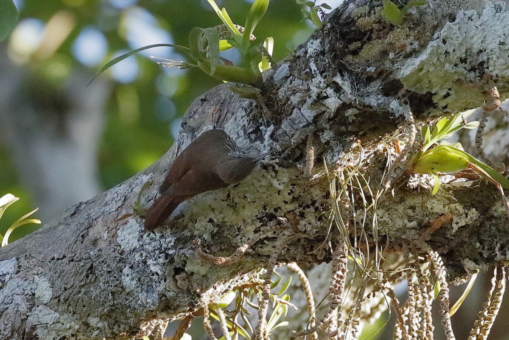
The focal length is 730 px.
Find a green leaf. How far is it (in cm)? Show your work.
Position in the image: (134, 52)
Edges: (87, 84), (186, 47)
Apparent size = √((186 - 87)² + (84 - 47)²) = 106 px
True size ≈ 12.6 cm
Depth = focal length · true size / apparent size = 730 · 12.6 / 106 = 86.8 cm
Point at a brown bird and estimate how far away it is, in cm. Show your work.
Position in the image: (200, 173)
Edges: (144, 222), (272, 151)
Apparent size = √((272 - 144)² + (222 - 151)²) = 146 px
True size ≈ 18.3 cm
Depth = focal length · true size / apparent size = 730 · 18.3 / 146 = 91.5 cm
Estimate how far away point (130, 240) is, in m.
0.98
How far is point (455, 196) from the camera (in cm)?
94.7
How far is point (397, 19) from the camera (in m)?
0.81
